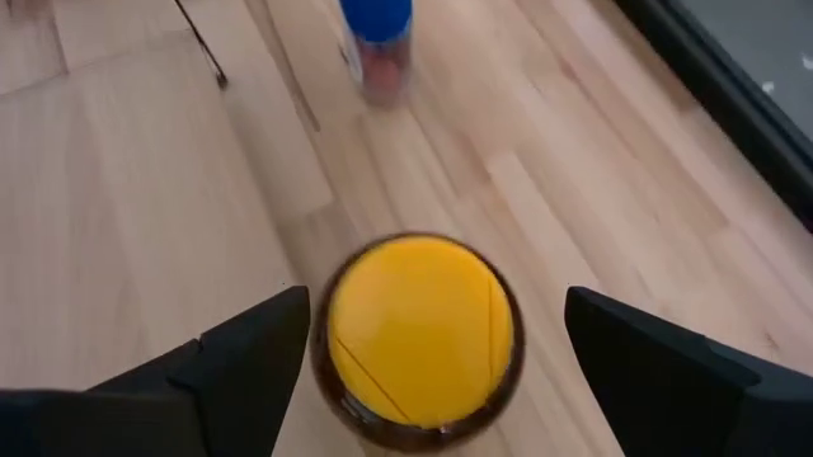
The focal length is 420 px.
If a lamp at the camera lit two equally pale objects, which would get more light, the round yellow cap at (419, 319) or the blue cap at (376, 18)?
the round yellow cap
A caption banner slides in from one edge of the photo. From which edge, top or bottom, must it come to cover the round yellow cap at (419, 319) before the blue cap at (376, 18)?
bottom
